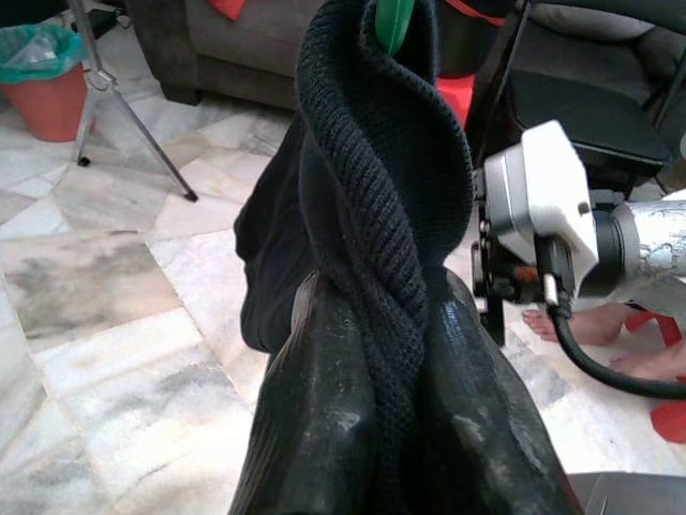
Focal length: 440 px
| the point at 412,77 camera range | 70 millimetres |
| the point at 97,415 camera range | 835 millimetres |
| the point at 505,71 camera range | 1134 millimetres |
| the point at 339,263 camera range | 71 millimetres |
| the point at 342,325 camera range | 64 millimetres |
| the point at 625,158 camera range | 1004 millimetres |
